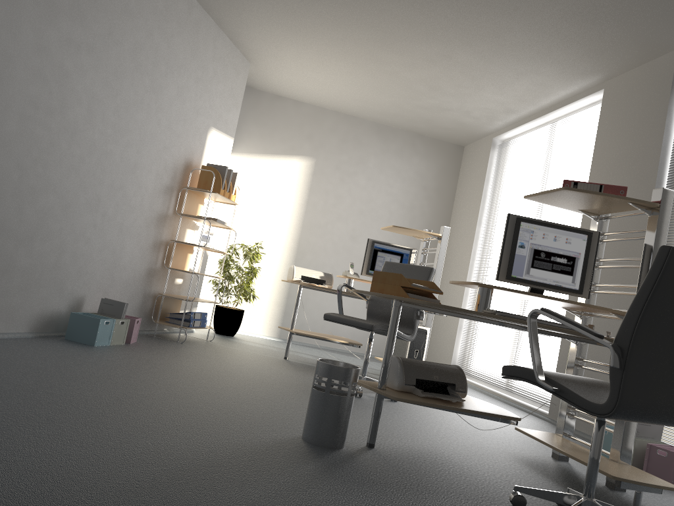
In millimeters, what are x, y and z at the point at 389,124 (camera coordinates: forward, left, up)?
(7591, -680, 1665)

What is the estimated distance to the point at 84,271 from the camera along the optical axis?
4.36 meters

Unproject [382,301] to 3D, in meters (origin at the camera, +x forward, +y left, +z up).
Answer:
(4.68, -0.36, -0.39)

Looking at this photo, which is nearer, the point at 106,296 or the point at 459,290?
the point at 106,296

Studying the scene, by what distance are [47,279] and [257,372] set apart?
5.26 feet

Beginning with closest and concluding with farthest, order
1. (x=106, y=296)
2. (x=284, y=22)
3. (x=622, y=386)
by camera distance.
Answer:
1. (x=622, y=386)
2. (x=106, y=296)
3. (x=284, y=22)

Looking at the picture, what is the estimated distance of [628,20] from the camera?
4136 mm

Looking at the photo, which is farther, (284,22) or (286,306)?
(286,306)

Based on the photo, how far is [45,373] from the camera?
9.70ft

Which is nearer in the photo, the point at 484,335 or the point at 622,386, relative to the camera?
the point at 622,386

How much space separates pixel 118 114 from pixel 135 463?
10.5 ft

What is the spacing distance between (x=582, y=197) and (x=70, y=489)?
274cm

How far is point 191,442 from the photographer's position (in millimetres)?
2298

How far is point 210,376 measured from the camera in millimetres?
3819

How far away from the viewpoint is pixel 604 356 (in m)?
4.43

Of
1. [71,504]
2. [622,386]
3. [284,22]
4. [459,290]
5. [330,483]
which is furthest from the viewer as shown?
[459,290]

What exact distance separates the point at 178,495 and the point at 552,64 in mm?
4657

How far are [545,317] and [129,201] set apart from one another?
379 cm

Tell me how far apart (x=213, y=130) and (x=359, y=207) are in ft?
7.60

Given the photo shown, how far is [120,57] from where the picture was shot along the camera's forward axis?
433cm

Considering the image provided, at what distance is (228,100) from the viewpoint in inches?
240

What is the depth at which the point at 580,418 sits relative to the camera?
3.32 metres

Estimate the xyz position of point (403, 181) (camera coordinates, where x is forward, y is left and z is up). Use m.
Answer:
(7.66, -0.88, 0.94)
